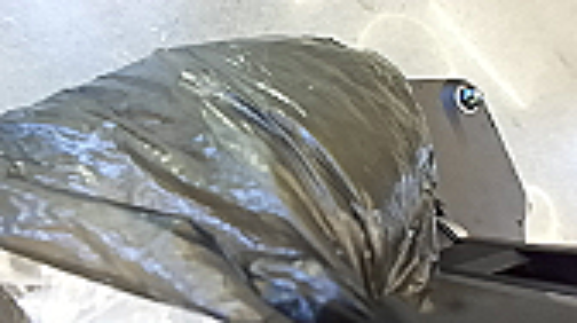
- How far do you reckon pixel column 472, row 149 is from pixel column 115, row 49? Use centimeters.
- 76.4 centimeters
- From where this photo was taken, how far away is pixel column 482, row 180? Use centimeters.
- 54.8 centimeters
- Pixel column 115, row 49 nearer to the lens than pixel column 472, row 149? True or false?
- false
